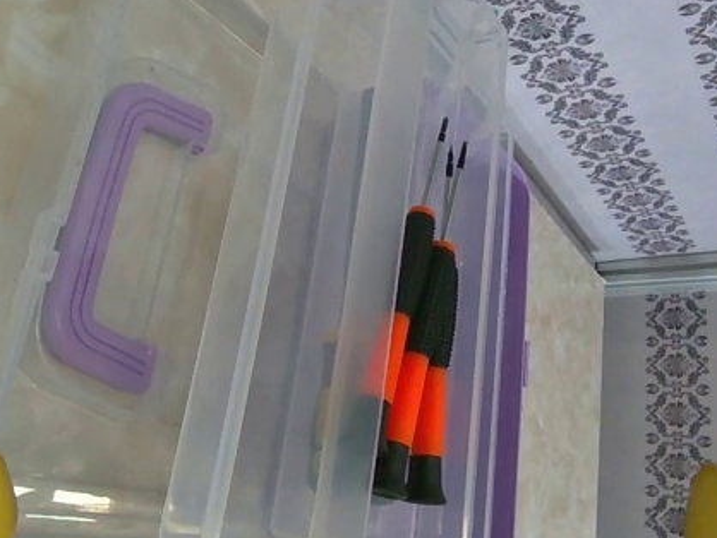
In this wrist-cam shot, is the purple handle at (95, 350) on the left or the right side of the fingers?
Left
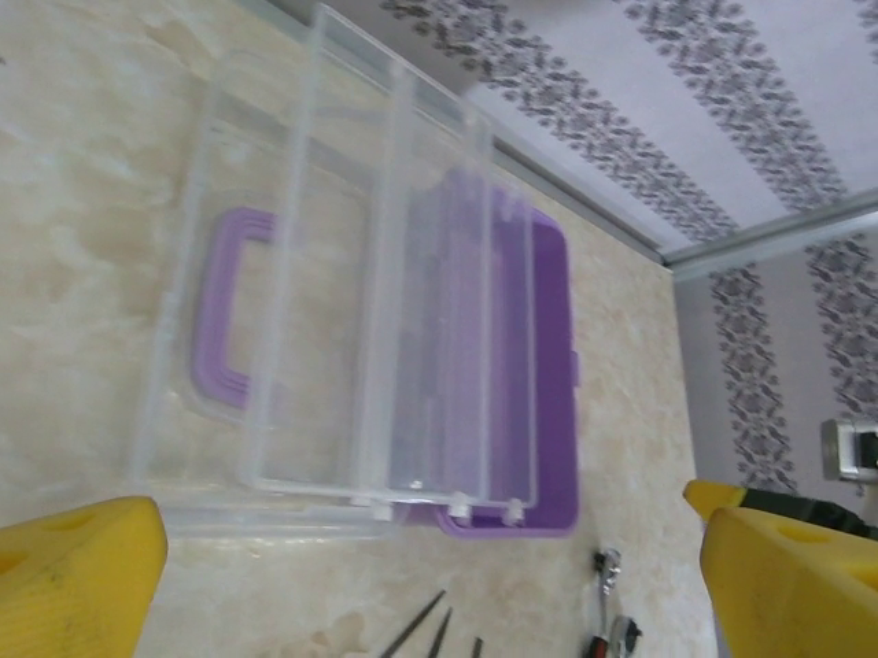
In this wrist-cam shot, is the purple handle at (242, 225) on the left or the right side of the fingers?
Left
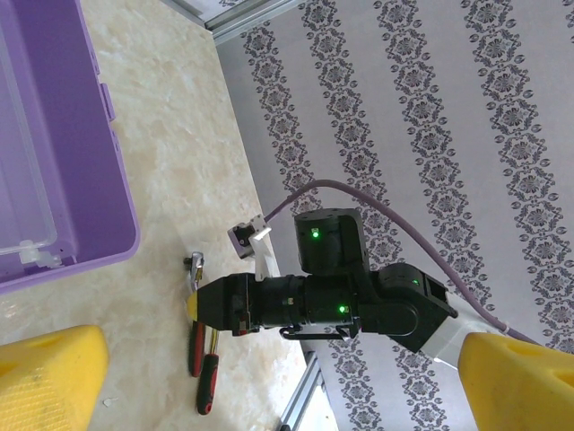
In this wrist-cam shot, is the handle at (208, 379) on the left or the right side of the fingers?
Left
